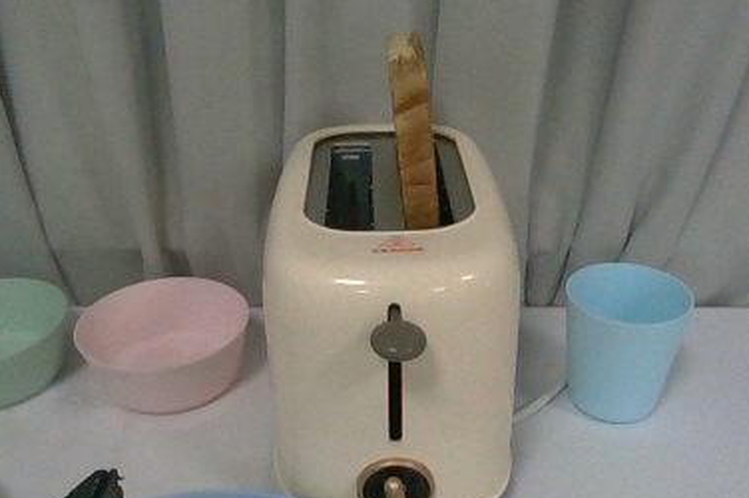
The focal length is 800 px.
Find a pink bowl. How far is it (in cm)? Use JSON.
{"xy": [164, 343], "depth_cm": 59.3}
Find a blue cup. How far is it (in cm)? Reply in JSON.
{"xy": [628, 339], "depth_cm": 46.5}
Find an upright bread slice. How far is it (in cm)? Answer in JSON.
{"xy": [413, 138], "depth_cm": 41.7}
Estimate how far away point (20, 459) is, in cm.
49.4
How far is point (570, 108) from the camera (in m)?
0.531
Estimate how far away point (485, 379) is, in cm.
38.6
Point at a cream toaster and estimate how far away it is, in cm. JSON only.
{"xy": [393, 327], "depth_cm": 35.1}
